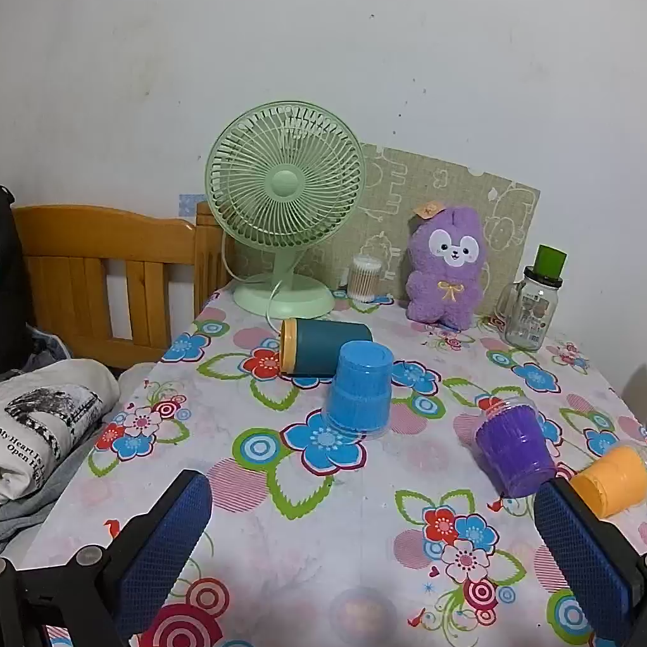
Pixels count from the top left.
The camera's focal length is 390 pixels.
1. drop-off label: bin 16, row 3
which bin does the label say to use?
bin 16
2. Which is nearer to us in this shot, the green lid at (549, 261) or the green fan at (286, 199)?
The nearer one is the green fan.
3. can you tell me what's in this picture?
a table with a flowery cloth holds a green fan, a purple stuffed toy, a glass jar and several colourful cups, with a wooden bed frame and some clothes off to the left.
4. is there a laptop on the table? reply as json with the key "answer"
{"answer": "no"}
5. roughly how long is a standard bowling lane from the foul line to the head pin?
about 18 metres (60 feet)
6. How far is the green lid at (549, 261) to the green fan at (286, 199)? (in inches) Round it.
Somewhere around 17 inches.
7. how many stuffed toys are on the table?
there's one stuffed toy on the table.
